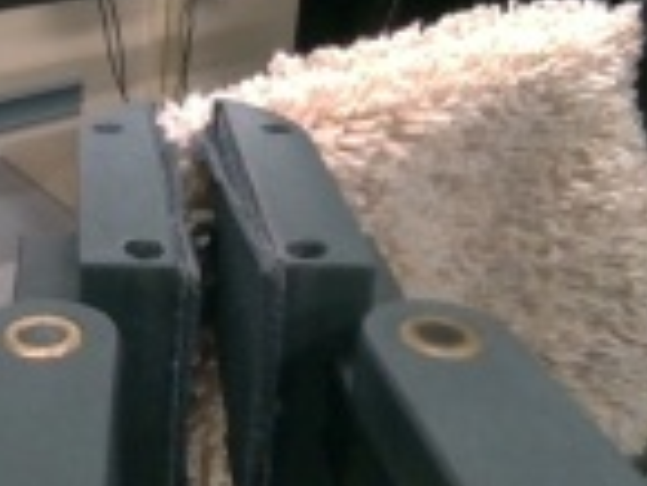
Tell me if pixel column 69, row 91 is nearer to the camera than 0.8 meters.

No

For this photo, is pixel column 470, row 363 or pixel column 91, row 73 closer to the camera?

Pixel column 470, row 363

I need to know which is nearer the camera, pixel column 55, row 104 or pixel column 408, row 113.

Pixel column 408, row 113

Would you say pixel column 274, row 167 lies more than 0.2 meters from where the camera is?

No

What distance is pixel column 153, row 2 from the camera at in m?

Roughly 1.57 meters

